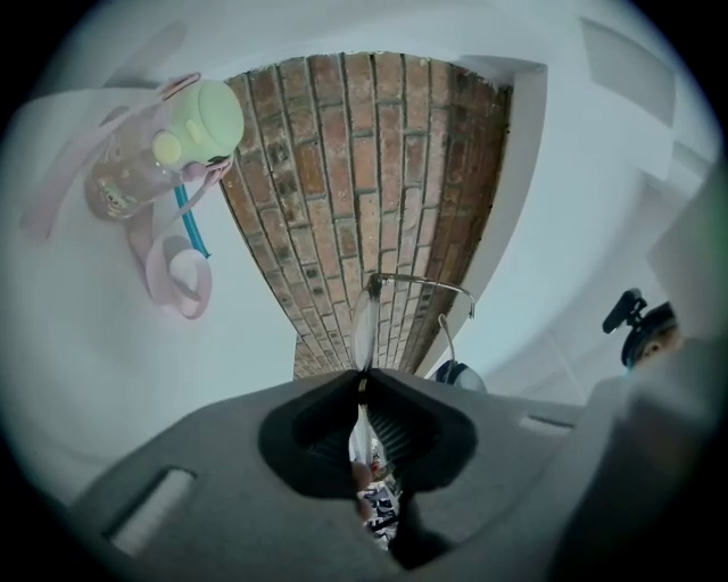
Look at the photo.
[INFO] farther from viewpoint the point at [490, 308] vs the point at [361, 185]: The point at [490, 308].
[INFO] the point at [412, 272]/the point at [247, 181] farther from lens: The point at [412, 272].
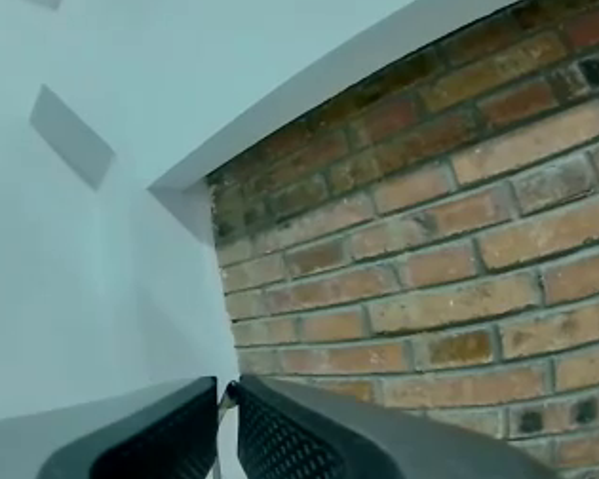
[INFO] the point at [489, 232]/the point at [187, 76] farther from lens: The point at [187, 76].
